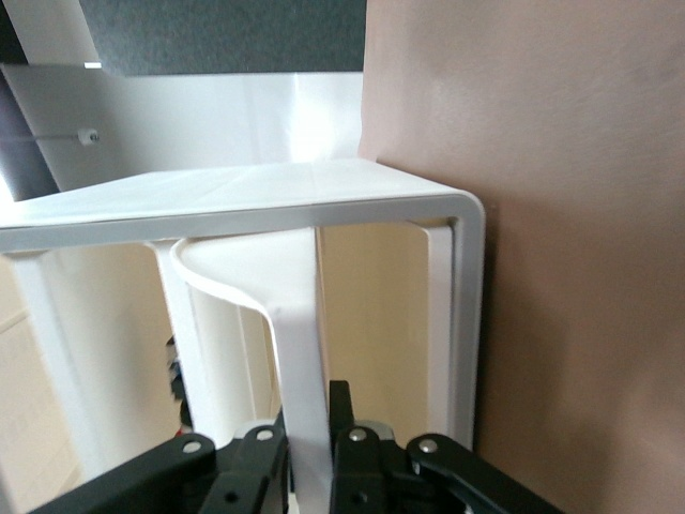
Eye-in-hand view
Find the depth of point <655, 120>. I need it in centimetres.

10.9

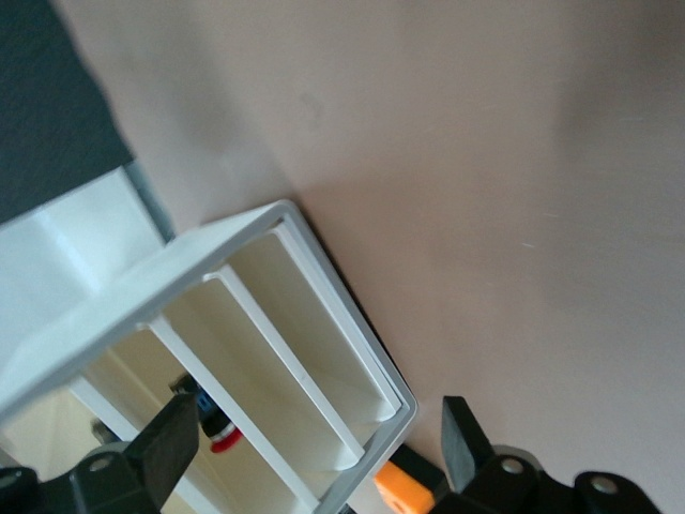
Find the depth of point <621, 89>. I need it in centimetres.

15.5

